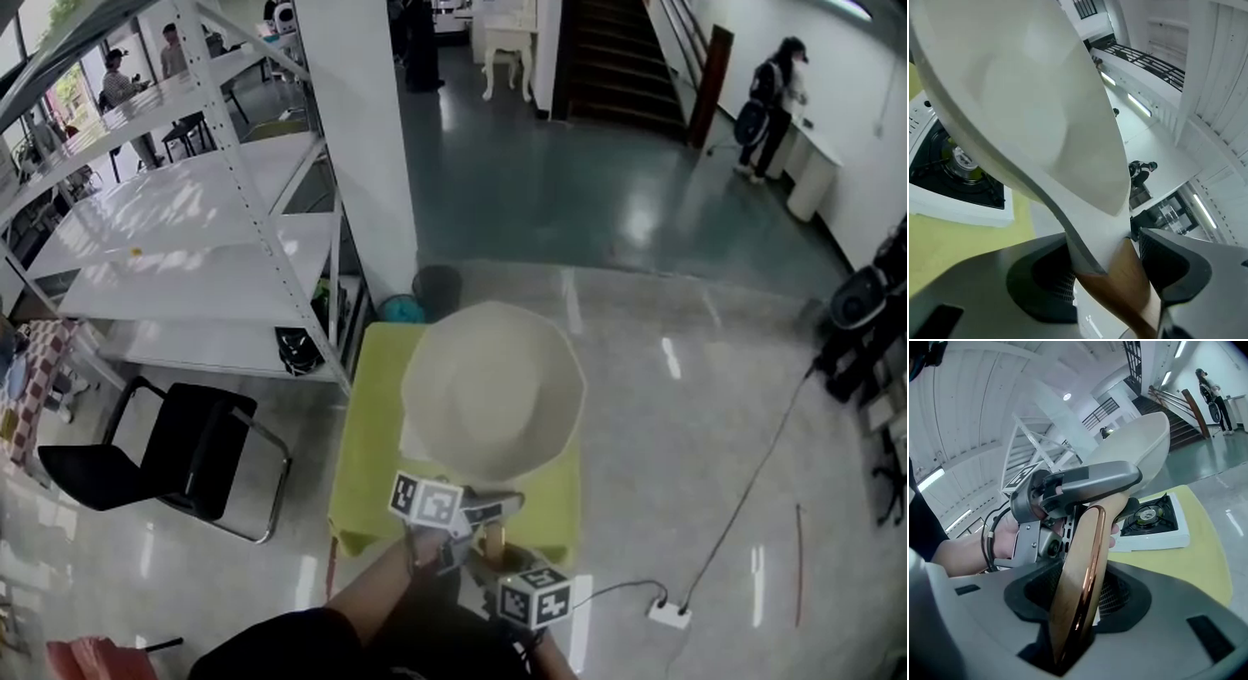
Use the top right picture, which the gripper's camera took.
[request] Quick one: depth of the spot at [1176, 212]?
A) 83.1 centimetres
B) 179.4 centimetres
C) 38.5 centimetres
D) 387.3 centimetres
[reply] D
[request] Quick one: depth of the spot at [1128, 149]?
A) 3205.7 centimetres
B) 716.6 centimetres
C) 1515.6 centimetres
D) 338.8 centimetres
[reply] D
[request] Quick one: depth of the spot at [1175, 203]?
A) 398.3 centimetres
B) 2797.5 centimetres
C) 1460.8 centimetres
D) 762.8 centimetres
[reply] A
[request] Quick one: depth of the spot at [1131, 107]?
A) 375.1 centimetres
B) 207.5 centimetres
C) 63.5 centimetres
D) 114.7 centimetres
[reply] A
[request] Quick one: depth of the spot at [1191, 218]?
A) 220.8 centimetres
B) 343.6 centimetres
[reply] B
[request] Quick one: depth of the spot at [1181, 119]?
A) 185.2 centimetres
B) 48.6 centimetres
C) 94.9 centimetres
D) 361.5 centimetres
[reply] A
